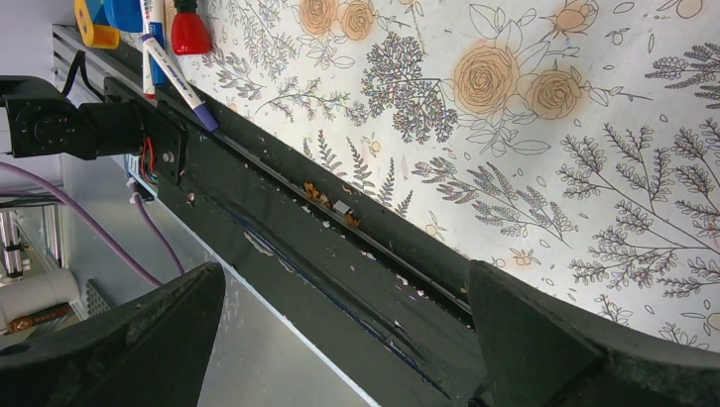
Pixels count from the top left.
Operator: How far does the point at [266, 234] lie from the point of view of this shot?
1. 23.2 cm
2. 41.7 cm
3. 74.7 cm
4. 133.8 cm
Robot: 2. 41.7 cm
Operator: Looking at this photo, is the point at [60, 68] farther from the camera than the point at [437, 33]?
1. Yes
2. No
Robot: 1. Yes
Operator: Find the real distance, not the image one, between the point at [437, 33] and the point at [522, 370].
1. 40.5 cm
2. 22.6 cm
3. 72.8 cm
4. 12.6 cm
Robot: 2. 22.6 cm
